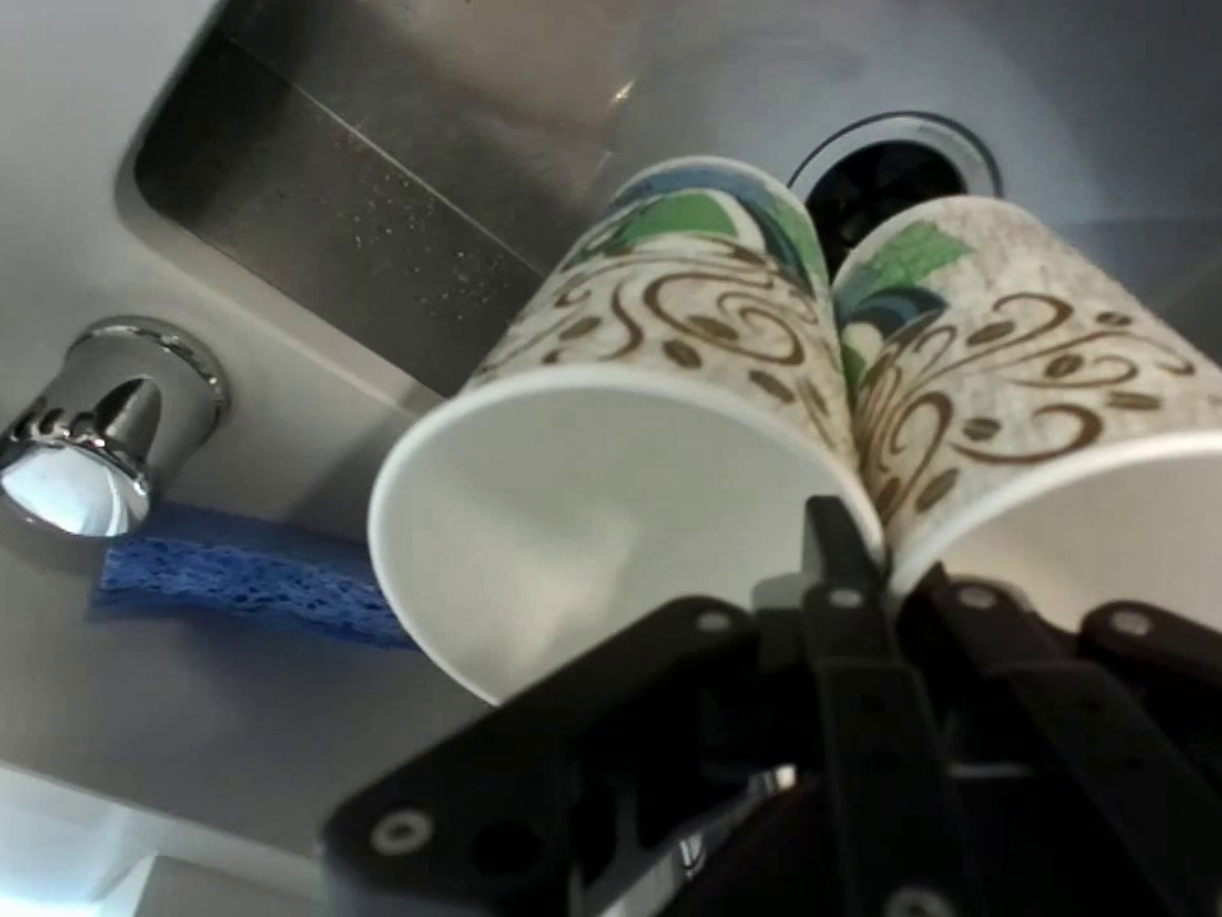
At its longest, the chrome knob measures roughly 7cm.
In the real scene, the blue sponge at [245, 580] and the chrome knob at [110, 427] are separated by 6cm, point to point.
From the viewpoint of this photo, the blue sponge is 28cm away.
